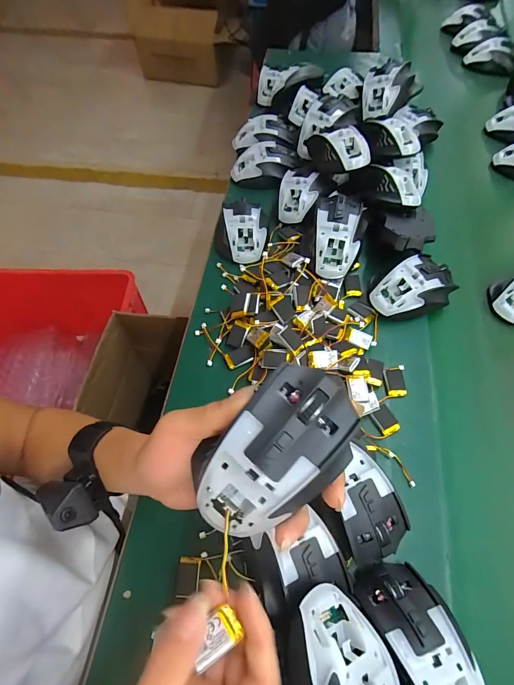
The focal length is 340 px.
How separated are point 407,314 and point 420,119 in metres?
0.387

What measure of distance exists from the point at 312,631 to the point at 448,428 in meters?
0.281

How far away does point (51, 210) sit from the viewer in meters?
1.760

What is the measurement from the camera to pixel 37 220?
1.734 m

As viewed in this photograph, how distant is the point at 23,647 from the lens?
0.232 metres

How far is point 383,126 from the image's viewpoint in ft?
1.715

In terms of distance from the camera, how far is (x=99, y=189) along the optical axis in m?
1.802

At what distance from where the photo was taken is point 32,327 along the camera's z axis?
3.800 ft

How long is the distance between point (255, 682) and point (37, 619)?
197 mm

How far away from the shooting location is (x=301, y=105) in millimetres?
620

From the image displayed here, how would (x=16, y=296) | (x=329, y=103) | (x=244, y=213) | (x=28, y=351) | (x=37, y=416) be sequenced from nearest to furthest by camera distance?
1. (x=37, y=416)
2. (x=244, y=213)
3. (x=329, y=103)
4. (x=16, y=296)
5. (x=28, y=351)

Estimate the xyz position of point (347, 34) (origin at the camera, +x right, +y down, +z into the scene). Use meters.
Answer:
(0.285, -0.950, 1.163)

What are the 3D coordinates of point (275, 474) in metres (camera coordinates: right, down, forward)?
(0.010, 0.072, 0.177)

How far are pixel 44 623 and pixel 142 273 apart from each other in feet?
5.040

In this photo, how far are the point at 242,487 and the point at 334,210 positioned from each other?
1.203ft

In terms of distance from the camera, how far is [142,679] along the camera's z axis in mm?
153

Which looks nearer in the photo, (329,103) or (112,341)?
(329,103)

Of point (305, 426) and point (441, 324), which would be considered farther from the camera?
point (441, 324)

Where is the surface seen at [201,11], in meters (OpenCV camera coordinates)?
(-0.296, -1.772, 2.027)

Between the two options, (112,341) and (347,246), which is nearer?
(347,246)

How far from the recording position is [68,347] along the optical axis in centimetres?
123.9

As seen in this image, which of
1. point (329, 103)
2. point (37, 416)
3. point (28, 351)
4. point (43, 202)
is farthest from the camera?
point (43, 202)

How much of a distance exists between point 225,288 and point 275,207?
0.177 m
